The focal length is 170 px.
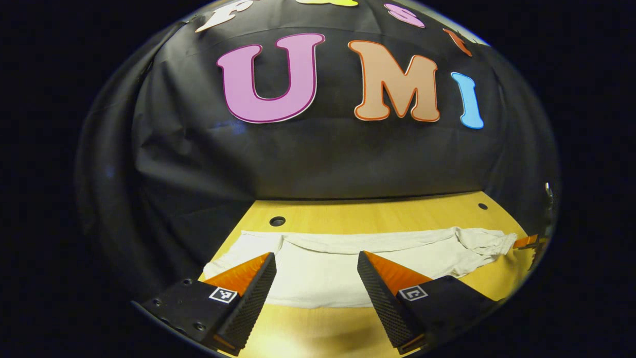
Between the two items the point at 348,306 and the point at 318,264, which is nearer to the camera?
the point at 348,306

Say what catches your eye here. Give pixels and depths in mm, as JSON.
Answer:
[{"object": "black cloth wall", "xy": [321, 156], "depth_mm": 381}, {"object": "yellow wood-grain table", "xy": [376, 218], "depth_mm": 391}]

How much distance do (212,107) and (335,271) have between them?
1.597ft

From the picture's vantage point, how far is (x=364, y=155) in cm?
37.2

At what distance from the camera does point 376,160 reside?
377mm

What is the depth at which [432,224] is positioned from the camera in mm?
328

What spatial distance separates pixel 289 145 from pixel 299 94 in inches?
5.25

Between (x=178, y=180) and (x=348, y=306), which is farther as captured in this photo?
(x=178, y=180)

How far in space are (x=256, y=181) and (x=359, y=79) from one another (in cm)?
38.2

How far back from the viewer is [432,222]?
335 millimetres

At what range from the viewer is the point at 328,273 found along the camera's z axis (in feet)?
0.87

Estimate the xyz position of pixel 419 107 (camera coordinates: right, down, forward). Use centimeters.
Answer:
(22.5, -18.1, 28.3)

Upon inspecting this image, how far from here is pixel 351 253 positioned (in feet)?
0.98

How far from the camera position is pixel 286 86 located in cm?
28.0

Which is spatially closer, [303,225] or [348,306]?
[348,306]

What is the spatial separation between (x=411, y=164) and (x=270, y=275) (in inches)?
16.01

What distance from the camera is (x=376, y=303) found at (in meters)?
0.08

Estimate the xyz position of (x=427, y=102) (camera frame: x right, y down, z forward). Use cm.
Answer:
(24.5, -19.8, 27.1)
